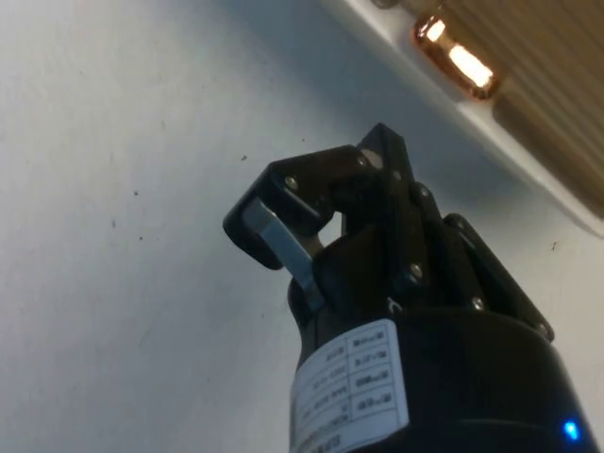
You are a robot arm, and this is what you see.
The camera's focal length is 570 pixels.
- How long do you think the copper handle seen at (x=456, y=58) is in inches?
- Roughly 1.8in.
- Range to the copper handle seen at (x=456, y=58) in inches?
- Roughly 9.5in.
